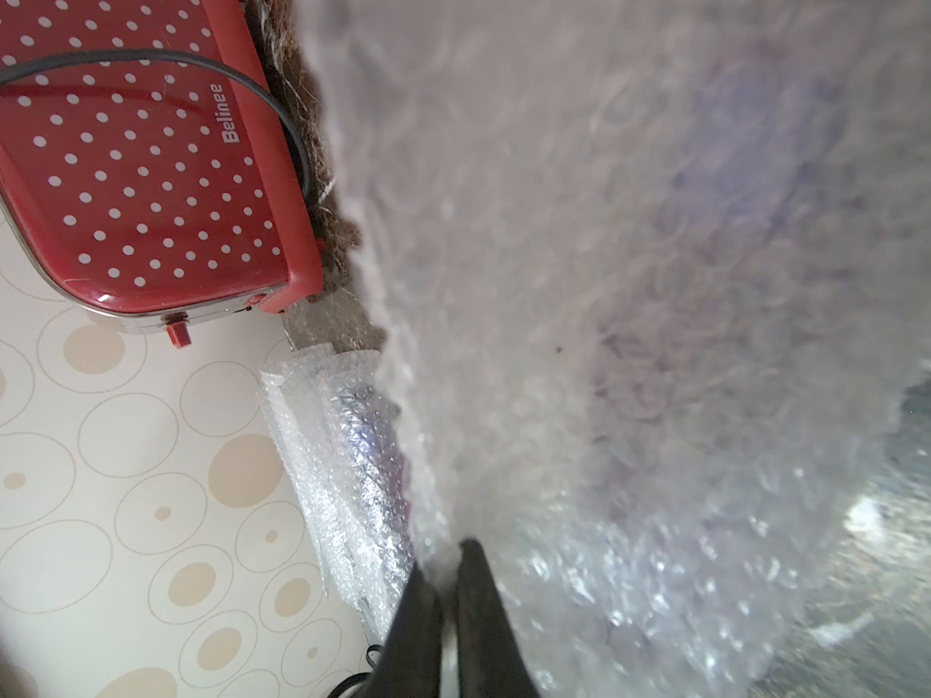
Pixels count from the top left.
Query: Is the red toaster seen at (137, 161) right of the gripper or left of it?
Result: left
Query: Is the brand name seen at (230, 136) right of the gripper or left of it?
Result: left
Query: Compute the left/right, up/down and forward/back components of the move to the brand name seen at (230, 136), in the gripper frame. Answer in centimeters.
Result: left: 17.5 centimetres, up: 7.4 centimetres, forward: 28.8 centimetres
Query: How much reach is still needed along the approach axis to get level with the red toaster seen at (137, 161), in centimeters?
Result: 24.3 centimetres
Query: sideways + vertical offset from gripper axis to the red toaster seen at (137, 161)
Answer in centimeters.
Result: left: 22.2 centimetres, up: 6.1 centimetres
